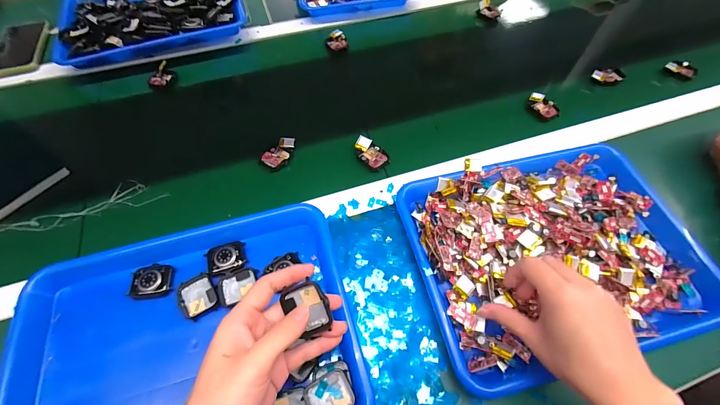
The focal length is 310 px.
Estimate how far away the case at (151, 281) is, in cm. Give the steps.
Edges: (131, 281), (172, 281)
Real size: about 4.8 cm
Size in the image = 172 - 131 = 41 px
Depth = focal length * real size / size in the image = 310 * 4.8 / 41 = 36.3 cm
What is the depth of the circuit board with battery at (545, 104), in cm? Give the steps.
Edges: (531, 93), (555, 117)
Real size: about 5.7 cm
Size in the image = sqrt((555 - 531)^2 + (117 - 93)^2) = 34 px
Depth = focal length * real size / size in the image = 310 * 5.7 / 34 = 52.0 cm
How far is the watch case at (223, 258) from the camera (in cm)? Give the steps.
Edges: (207, 263), (245, 253)
Real size: about 4.7 cm
Size in the image = sqrt((245 - 207)^2 + (263 - 253)^2) = 39 px
Depth = focal length * real size / size in the image = 310 * 4.7 / 39 = 37.4 cm
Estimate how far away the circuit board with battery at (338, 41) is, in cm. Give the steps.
Edges: (325, 42), (347, 42)
Real size: about 4.4 cm
Size in the image = 347 - 325 = 22 px
Depth = focal length * real size / size in the image = 310 * 4.4 / 22 = 62.0 cm
